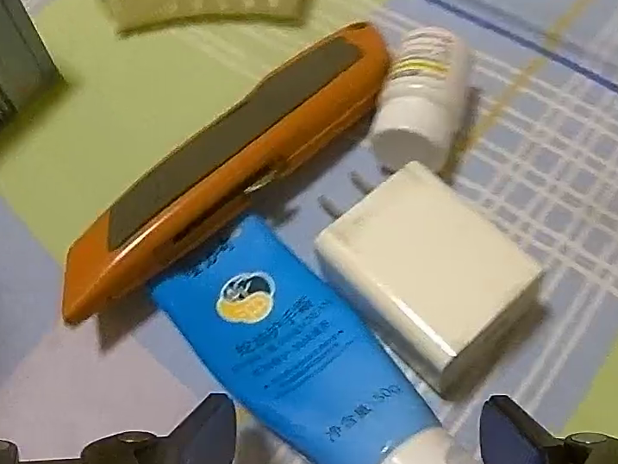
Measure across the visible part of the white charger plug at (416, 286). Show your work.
Real size ≈ 4.1 cm
Opposite edges: (375, 328), (486, 217)
Size in pixels = √((486 − 375)² + (328 − 217)²) = 157 px
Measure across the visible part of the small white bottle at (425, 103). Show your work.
Real size ≈ 2.8 cm
Opposite edges: (381, 91), (467, 116)
Size in pixels = √((467 − 381)² + (116 − 91)²) = 90 px
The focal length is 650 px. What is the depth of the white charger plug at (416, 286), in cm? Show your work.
Depth = focal length × real size / size in pixels = 650 × 4.1 / 157 = 17.0 cm
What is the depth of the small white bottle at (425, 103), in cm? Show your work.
Depth = focal length × real size / size in pixels = 650 × 2.8 / 90 = 20.2 cm
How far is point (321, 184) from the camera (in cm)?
20.7
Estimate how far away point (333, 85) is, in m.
0.203
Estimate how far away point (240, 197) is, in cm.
19.3
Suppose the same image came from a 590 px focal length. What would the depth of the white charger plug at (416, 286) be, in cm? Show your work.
Depth = focal length × real size / size in pixels = 590 × 4.1 / 157 = 15.4 cm
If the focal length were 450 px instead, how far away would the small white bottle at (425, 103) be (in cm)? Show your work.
Depth = focal length × real size / size in pixels = 450 × 2.8 / 90 = 14.0 cm
